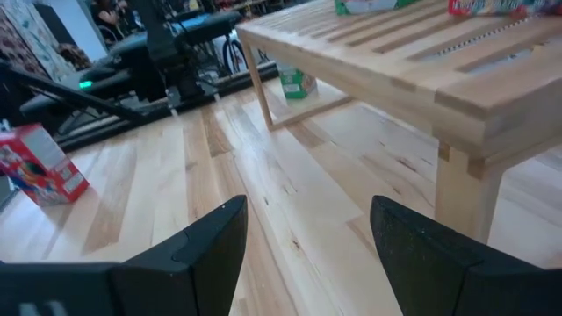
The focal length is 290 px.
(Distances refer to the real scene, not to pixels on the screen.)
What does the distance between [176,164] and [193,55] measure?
342 millimetres

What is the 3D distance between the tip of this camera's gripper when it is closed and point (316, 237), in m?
0.180

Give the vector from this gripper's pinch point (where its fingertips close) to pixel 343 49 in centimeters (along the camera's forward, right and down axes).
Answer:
(5.7, 2.4, -8.4)

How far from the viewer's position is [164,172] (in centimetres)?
46.6

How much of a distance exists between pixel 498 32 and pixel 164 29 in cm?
63.6

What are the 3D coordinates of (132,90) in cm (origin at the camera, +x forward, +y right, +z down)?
(107.1, -57.9, -26.6)

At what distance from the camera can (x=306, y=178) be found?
0.360 m

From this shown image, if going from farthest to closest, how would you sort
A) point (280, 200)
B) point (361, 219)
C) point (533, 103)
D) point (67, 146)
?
point (67, 146) → point (280, 200) → point (361, 219) → point (533, 103)

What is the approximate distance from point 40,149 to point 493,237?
22.71 inches

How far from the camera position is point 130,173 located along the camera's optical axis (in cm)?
49.3

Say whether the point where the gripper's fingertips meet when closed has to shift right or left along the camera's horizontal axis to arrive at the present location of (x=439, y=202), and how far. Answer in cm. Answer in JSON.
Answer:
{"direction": "right", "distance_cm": 5.6}

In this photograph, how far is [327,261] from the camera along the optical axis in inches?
10.01

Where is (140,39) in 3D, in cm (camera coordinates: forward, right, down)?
(95.5, -48.7, -41.0)

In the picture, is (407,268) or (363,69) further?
(363,69)

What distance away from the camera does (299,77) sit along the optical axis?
21.85 inches

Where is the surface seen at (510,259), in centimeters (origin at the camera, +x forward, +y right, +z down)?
(6.0, 4.9, 2.1)

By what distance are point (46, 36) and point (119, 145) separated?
16.260 feet

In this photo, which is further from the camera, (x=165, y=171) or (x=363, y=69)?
(x=165, y=171)

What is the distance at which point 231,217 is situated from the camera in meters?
0.084

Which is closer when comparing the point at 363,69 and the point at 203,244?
the point at 203,244

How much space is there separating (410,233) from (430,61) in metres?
0.082

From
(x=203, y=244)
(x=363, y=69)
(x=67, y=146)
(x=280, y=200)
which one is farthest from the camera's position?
(x=67, y=146)

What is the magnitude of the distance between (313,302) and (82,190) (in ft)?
1.475

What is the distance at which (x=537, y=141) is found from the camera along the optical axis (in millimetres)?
97

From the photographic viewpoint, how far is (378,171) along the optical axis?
1.110ft

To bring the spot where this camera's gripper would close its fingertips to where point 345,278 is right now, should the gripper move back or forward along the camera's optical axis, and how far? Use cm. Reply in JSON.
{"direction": "forward", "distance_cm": 12.7}

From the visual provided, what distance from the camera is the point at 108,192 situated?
1.491ft
